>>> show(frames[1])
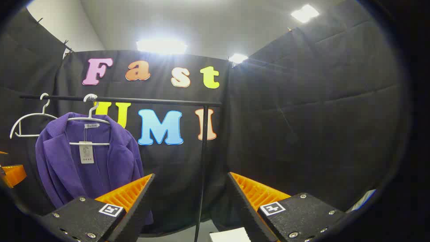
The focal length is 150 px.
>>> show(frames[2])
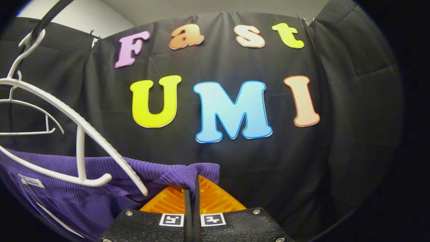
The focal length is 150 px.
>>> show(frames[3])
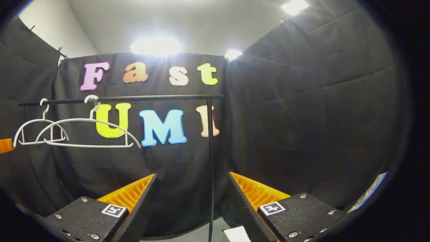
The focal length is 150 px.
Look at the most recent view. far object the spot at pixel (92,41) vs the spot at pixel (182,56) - The spot at pixel (92,41).
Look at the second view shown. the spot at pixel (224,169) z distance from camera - 23.2 inches.
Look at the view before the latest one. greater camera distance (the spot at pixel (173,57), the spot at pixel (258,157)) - The spot at pixel (173,57).
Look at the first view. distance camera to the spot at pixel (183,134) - 42.1 inches.
